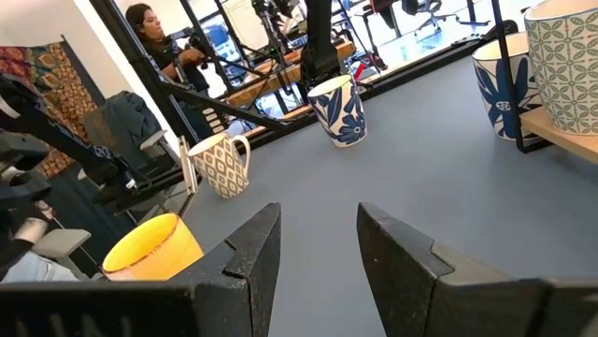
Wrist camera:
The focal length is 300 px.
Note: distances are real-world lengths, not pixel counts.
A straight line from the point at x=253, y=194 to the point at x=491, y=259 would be 37.5 centimetres long.
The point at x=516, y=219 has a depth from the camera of 27.1 centimetres.
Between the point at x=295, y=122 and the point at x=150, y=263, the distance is 51.6 centimetres.
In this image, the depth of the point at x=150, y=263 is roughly 29.4 centimetres.
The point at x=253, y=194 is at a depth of 53.7 centimetres.
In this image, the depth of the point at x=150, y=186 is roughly 80.0 centimetres.
